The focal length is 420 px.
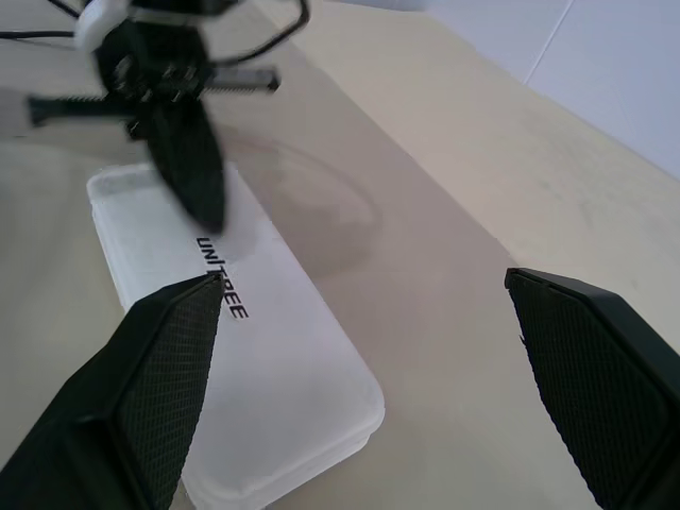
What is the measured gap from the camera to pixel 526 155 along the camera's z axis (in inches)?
21.65

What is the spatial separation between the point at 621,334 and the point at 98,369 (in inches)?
3.14

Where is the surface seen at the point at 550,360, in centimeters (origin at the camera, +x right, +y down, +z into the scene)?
(4.3, 2.1, 8.2)

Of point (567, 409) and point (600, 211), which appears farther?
point (600, 211)

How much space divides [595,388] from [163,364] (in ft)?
0.23

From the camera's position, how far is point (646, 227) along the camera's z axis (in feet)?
1.58

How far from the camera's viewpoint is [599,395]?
0.07m

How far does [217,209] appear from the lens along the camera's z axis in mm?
210

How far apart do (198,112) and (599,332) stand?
0.21 meters

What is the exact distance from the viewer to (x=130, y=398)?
5.8 cm

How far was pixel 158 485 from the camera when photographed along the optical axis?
6.5cm

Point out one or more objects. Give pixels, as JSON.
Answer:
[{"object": "case", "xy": [277, 361]}]

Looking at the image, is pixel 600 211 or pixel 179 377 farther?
pixel 600 211

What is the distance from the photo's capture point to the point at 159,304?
75mm

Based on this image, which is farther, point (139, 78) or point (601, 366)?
point (139, 78)

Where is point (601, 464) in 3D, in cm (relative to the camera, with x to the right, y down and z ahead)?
(4.3, 3.4, 6.7)

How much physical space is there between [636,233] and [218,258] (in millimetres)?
470

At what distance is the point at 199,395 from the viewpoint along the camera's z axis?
85mm
